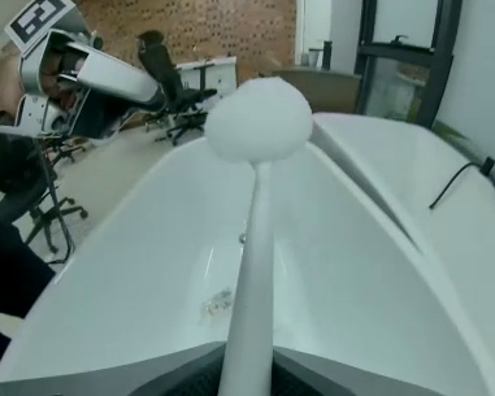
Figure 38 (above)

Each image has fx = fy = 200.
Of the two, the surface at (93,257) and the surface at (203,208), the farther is the surface at (203,208).
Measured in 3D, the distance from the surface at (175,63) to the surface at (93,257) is 135 inches.
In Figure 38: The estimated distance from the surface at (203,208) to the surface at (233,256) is 11 inches.
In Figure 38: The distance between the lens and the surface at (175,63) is 111 inches.
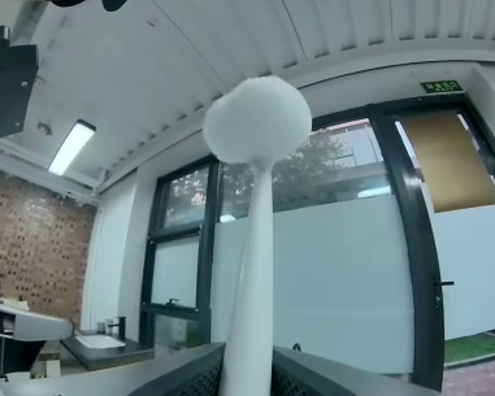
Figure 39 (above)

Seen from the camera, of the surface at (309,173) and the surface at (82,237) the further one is the surface at (82,237).
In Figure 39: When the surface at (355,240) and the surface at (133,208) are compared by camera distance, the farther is the surface at (133,208).
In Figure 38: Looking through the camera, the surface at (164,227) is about 26 inches away.
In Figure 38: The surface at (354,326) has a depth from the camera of 16 inches.
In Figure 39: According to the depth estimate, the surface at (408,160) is 53 inches from the camera.
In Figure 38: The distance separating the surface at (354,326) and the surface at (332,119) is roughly 37 inches.
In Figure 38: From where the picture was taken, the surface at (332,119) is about 38 inches away.
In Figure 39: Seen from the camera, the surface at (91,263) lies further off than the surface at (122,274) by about 21 inches.
